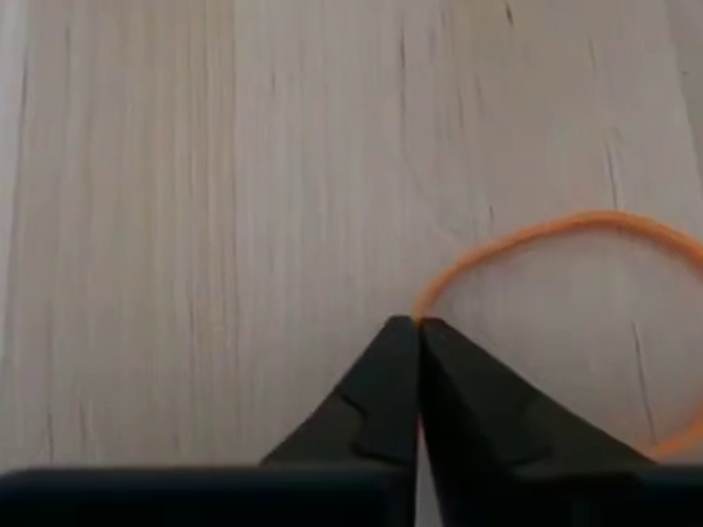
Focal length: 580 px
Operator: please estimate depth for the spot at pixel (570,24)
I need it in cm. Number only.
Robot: 12
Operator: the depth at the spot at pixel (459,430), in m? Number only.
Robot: 0.08
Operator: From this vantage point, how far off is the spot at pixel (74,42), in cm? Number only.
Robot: 12
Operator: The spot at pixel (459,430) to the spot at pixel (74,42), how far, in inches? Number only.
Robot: 4
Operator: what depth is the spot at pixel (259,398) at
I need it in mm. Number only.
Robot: 108
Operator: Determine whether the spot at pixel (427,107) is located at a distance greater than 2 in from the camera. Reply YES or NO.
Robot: YES
